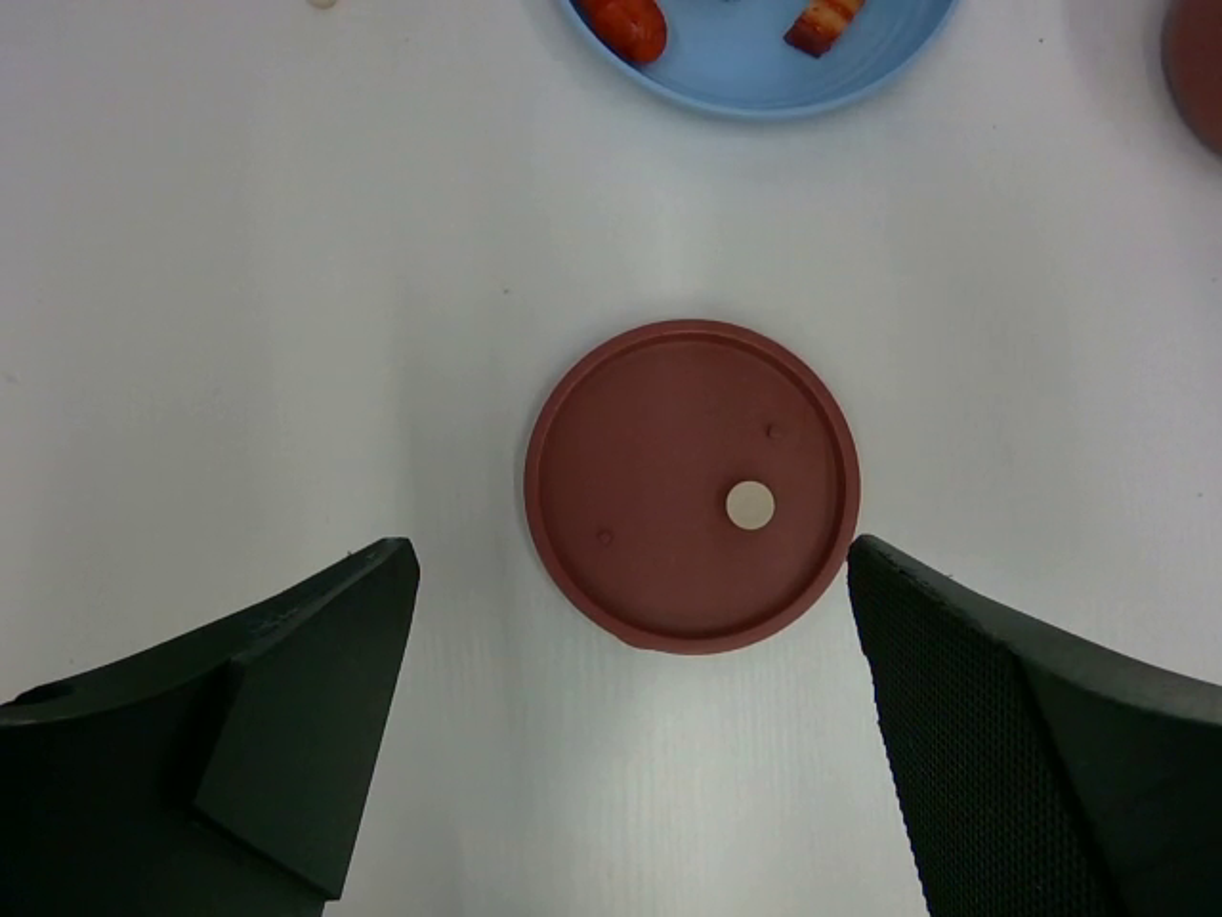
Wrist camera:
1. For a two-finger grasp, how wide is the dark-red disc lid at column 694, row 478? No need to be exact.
Roughly 0.14 m.
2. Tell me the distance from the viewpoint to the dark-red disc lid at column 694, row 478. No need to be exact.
Roughly 0.33 m.
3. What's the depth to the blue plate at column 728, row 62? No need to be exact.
Close to 0.35 m.
